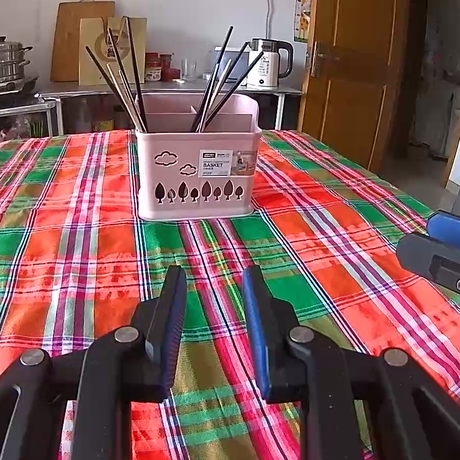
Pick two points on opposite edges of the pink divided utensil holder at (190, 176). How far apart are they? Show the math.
True size ≈ 13.7 cm
Opposite edges: (138, 156), (256, 156)
Size in pixels = 256 − 138 = 118 px
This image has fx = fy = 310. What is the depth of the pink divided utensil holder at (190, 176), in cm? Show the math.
Distance = focal length × true size / size in pixels = 310 × 13.7 / 118 = 36.0 cm
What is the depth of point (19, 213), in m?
0.34
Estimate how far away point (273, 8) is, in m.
1.62
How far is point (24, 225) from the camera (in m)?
0.33
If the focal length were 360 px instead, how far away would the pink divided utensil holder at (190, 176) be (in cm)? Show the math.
Distance = focal length × true size / size in pixels = 360 × 13.7 / 118 = 41.8 cm
